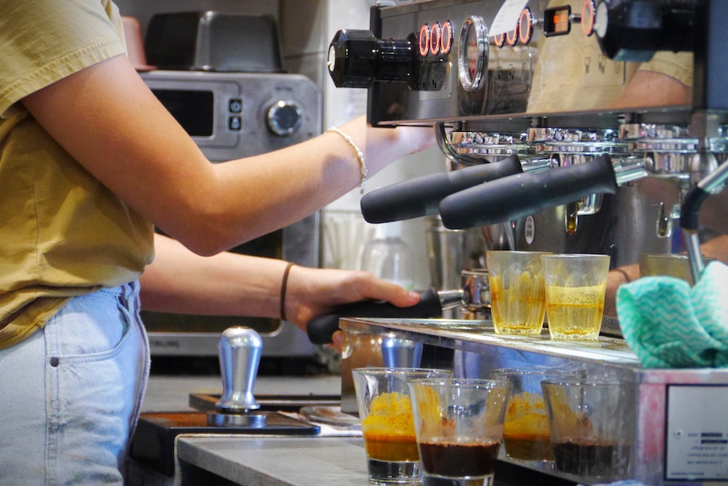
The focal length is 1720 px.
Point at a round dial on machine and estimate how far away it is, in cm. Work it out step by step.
Location: (473, 54)
Opposite edges: (471, 91), (475, 16)
Span in the image = sqrt((475 - 471)**2 + (91 - 16)**2) = 75 px
Actual span ~ 6.1 cm
Distance = focal length * actual span / span in the image = 1720 * 6.1 / 75 = 139.9 cm
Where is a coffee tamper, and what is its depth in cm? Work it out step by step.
Location: (238, 379)
Opposite edges: (235, 426), (241, 326)
Span in the image = sqrt((241 - 235)**2 + (426 - 326)**2) = 100 px
Actual span ~ 9.6 cm
Distance = focal length * actual span / span in the image = 1720 * 9.6 / 100 = 165.1 cm
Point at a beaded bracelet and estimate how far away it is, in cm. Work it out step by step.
Location: (356, 151)
Opposite edges: (335, 127), (366, 182)
Span in the image = sqrt((366 - 335)**2 + (182 - 127)**2) = 63 px
Actual span ~ 6.0 cm
Distance = focal length * actual span / span in the image = 1720 * 6.0 / 63 = 163.8 cm
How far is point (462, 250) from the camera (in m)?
2.047
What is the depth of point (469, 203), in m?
1.274
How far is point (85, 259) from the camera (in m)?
1.504
